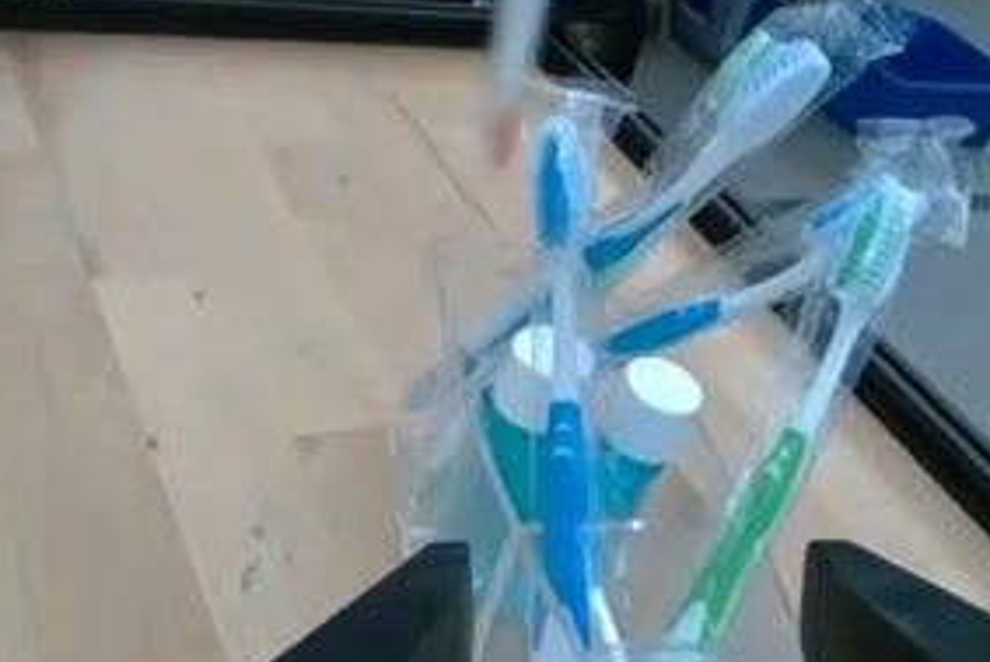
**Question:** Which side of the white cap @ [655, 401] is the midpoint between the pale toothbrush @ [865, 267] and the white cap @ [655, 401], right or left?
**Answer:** Right

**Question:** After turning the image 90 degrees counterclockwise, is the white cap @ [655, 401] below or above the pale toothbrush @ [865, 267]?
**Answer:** Below

